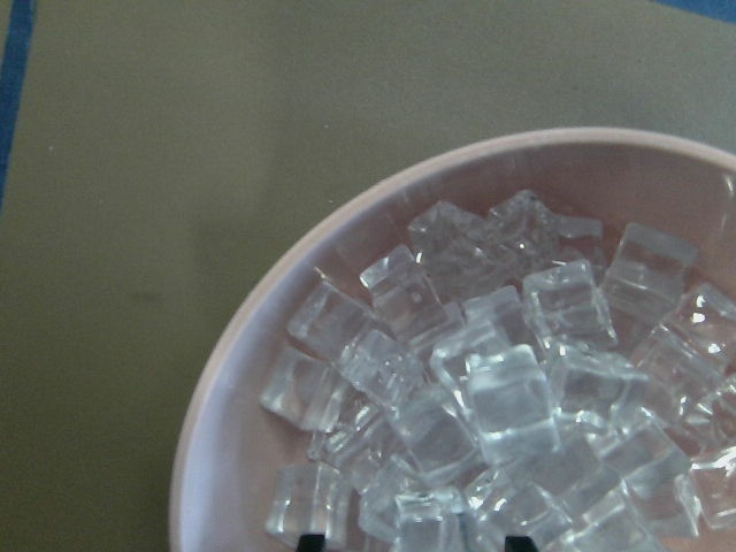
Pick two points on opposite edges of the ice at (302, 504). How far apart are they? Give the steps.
Physical span ≈ 2.6 cm
Endpoints: (273, 501), (347, 509)
Apparent span = √((347 − 273)² + (509 − 501)²) = 74 px
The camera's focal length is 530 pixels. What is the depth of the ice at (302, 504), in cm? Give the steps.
Depth = focal length × physical span / apparent span = 530 × 2.6 / 74 = 18.6 cm
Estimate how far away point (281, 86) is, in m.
0.213
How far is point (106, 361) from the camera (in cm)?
22.4
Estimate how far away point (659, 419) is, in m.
0.177
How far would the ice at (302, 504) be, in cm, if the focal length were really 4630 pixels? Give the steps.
Depth = focal length × physical span / apparent span = 4630 × 2.6 / 74 = 162.7 cm
